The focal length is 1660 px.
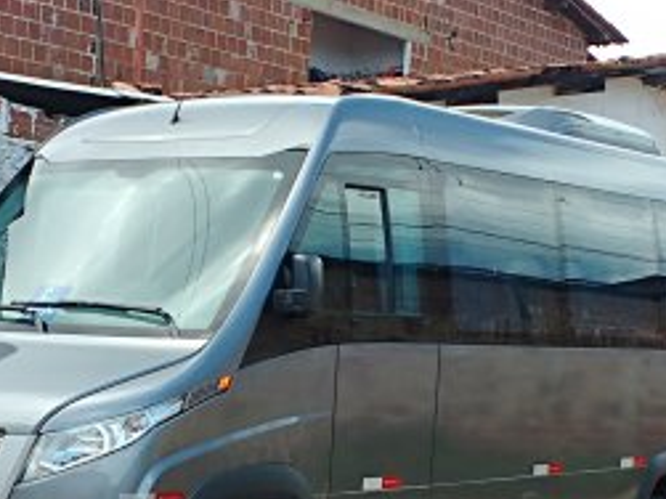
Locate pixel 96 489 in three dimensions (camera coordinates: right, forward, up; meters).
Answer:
(-1.01, 7.02, -1.03)

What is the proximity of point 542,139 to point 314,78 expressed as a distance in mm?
9548

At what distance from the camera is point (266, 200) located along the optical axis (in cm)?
792

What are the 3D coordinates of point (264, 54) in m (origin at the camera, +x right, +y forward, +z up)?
(-0.75, 17.95, 2.09)

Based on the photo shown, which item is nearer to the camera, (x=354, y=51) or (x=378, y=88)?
(x=378, y=88)

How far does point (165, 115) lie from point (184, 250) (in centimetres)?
99

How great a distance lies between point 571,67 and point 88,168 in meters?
6.47

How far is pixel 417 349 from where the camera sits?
336 inches

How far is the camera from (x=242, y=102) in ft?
27.7

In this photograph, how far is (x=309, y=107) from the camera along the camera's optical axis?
8.23m

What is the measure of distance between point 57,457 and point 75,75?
815 cm

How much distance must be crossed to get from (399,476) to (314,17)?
37.5 ft

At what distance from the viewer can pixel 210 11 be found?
17.2 meters

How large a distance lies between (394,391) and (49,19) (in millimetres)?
7187

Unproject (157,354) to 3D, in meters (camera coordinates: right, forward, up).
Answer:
(-0.78, 7.36, -0.47)

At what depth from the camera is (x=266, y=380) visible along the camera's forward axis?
763 cm

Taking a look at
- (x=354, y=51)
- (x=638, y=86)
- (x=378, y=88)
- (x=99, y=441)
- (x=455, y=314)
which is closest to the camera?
(x=99, y=441)

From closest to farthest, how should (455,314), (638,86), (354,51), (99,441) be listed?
(99,441) < (455,314) < (638,86) < (354,51)

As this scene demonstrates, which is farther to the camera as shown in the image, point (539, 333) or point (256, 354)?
point (539, 333)

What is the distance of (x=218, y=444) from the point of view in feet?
24.2

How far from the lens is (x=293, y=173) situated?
26.1ft

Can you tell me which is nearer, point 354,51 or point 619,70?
point 619,70

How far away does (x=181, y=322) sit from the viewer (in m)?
7.56
